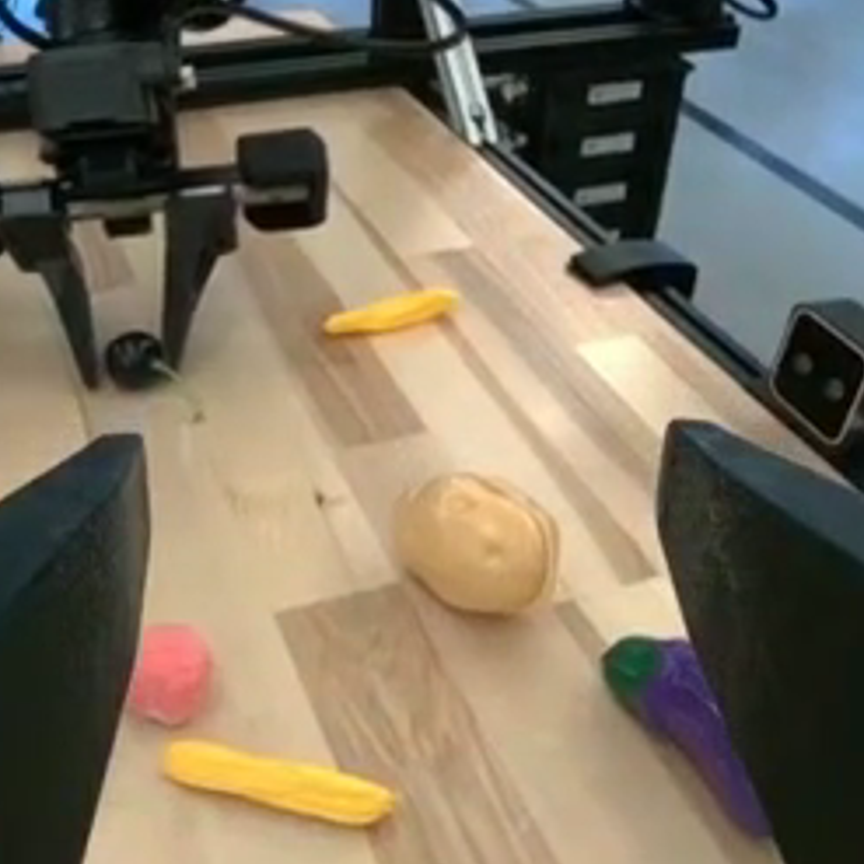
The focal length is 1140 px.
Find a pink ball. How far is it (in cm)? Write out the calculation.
Location: (169, 683)
Edges: (159, 724), (186, 626)
Size in the image = √((186 − 159)² + (724 − 626)²) = 102 px
Real size ≈ 2.9 cm
Distance = focal length × real size / size in the image = 1140 × 2.9 / 102 = 32.4 cm
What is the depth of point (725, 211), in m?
2.59
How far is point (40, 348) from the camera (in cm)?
51.5
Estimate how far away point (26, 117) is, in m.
0.73
